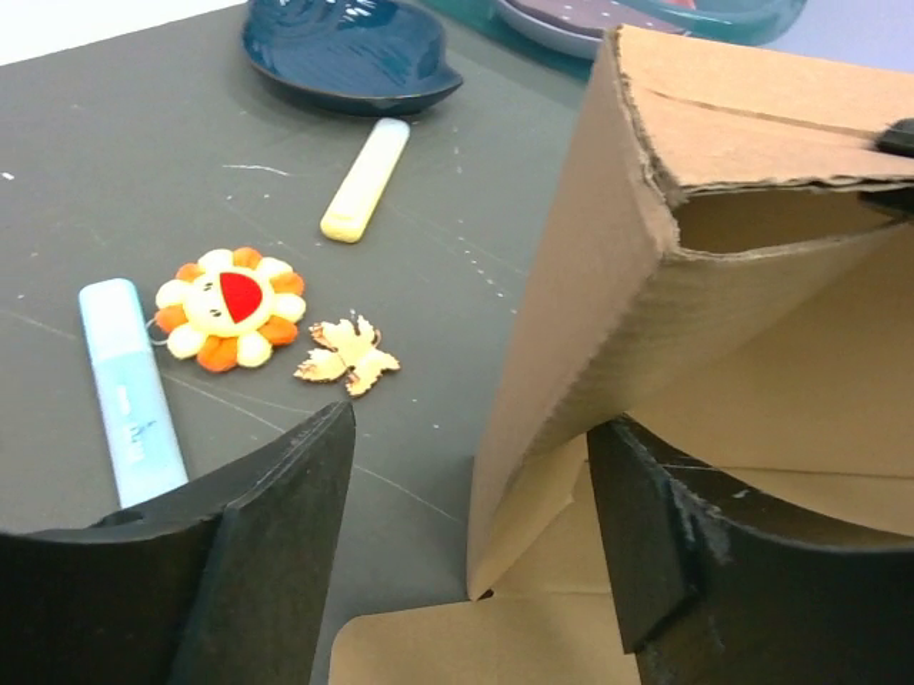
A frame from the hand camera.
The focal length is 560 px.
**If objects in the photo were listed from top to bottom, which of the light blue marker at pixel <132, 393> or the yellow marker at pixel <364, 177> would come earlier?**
the yellow marker

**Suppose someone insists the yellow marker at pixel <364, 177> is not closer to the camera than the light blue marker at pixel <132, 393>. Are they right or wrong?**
right

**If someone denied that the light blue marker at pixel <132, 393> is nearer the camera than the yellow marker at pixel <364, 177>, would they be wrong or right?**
wrong

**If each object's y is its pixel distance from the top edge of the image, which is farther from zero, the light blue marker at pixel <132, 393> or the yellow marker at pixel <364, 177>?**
the light blue marker

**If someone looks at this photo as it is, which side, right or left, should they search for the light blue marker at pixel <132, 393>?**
left

